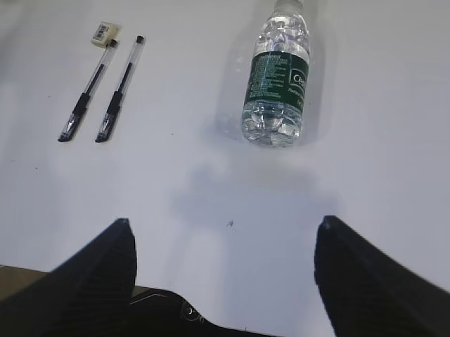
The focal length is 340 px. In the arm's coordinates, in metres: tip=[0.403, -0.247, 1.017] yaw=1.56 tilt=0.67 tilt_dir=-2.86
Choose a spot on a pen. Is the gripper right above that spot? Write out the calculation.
Pen: at (110, 119)
Going straight down, the gripper lands at: (271, 228)
Error right in the picture: about -0.192 m
Error up in the picture: about 0.134 m
Picture right, in the arm's axes = (cos(yaw), sin(yaw)) = (cos(1.56), sin(1.56)) = (0.011, 1.000)
Picture up, in the arm's axes = (-sin(yaw), cos(yaw)) = (-1.000, 0.011)
Move = error right * picture right + error up * picture up = -0.192 * (0.011, 1.000) + 0.134 * (-1.000, 0.011) = (-0.136, -0.191) m
Goal = tip + move = (0.403, -0.247) + (-0.136, -0.191) = (0.267, -0.438) m
Distance to move = sqrt((-0.136)^2 + (-0.191)^2) = 0.234 m
Lined up (within 0.02 m)? 0.234 >= 0.02, so no
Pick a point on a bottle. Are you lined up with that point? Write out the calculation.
Bottle: at (272, 111)
Going straight down, the gripper lands at: (271, 228)
Error right in the picture: about 0.009 m
Error up in the picture: about 0.108 m
Picture right, in the arm's axes = (cos(yaw), sin(yaw)) = (cos(1.56), sin(1.56)) = (0.011, 1.000)
Picture up, in the arm's axes = (-sin(yaw), cos(yaw)) = (-1.000, 0.011)
Move = error right * picture right + error up * picture up = 0.009 * (0.011, 1.000) + 0.108 * (-1.000, 0.011) = (-0.108, 0.010) m
Goal = tip + move = (0.403, -0.247) + (-0.108, 0.010) = (0.295, -0.237) m
Distance to move = sqrt((-0.108)^2 + 0.010^2) = 0.108 m
Lined up (within 0.02 m)? 0.108 >= 0.02, so no
